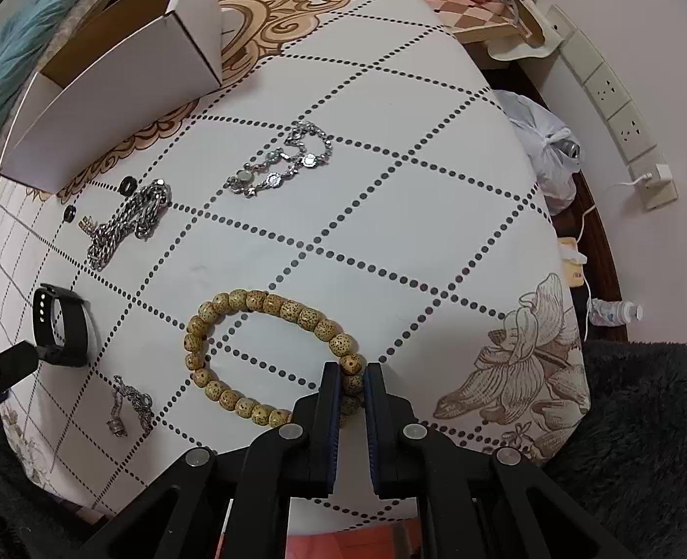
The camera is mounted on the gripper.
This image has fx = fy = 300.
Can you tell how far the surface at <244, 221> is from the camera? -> 5.6 in or so.
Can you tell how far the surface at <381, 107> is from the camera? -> 5.7 in or so.
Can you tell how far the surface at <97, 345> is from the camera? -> 5.7 in or so.
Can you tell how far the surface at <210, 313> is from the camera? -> 5.3 in or so.
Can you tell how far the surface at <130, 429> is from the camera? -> 5.4 in or so.
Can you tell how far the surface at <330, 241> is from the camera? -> 5.4 in or so.
